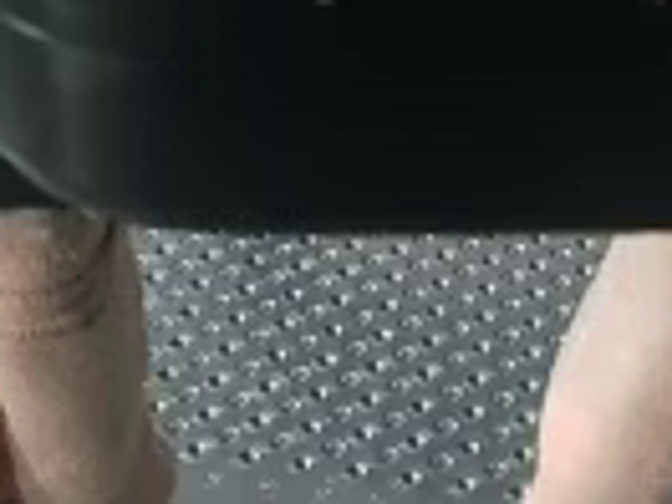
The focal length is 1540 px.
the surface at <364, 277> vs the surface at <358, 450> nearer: The surface at <358, 450>
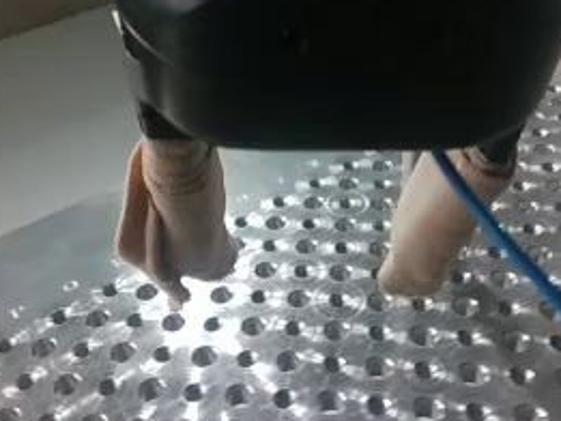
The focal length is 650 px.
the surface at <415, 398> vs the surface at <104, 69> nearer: The surface at <415, 398>
